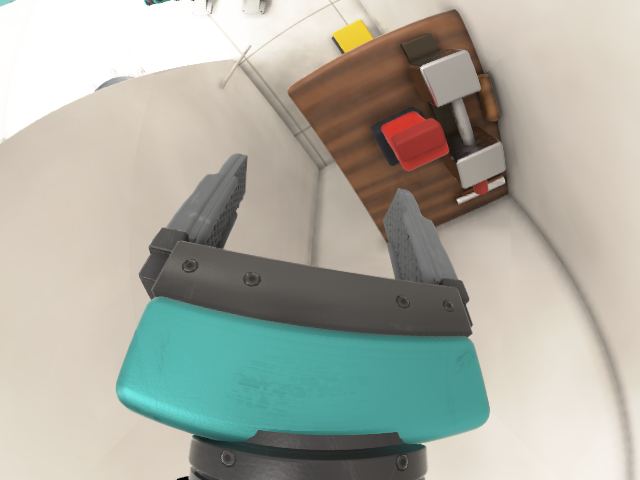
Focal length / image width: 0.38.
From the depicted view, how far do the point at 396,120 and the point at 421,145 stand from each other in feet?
0.411

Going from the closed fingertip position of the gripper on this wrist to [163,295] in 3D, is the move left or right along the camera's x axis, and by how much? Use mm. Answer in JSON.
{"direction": "left", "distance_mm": 40}

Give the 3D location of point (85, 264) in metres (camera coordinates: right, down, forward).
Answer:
(-0.332, 0.035, 0.230)

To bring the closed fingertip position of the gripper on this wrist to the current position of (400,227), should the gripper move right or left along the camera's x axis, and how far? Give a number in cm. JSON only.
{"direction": "right", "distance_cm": 4.6}

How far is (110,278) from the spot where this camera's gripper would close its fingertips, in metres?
0.339

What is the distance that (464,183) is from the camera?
1.334 ft

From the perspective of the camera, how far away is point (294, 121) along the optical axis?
117.6 centimetres

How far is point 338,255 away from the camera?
79.3cm

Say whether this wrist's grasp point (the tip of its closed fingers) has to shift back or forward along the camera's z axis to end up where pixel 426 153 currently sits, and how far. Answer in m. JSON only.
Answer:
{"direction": "forward", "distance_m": 0.136}

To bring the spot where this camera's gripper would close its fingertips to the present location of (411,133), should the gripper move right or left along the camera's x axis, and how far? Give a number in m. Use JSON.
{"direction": "right", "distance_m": 0.113}

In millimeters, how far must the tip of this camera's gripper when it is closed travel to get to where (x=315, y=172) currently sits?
1182

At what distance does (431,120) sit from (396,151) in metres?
0.065

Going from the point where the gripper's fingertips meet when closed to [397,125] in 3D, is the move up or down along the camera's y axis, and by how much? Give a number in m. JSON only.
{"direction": "up", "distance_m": 0.153}

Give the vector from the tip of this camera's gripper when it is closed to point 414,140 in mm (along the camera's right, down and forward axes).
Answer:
(117, -91, 119)

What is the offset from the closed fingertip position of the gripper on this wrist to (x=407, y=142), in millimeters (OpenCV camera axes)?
(108, -89, 122)

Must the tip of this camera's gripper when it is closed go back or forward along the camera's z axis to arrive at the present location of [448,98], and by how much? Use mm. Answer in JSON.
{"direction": "forward", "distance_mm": 169}

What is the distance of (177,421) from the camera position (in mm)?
32

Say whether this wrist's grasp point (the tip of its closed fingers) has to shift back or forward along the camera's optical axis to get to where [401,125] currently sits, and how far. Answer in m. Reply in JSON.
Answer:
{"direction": "forward", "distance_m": 0.192}

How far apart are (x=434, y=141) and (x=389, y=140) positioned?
8.4cm

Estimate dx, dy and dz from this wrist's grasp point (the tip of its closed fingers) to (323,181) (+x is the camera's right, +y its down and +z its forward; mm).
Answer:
(18, -271, 1086)
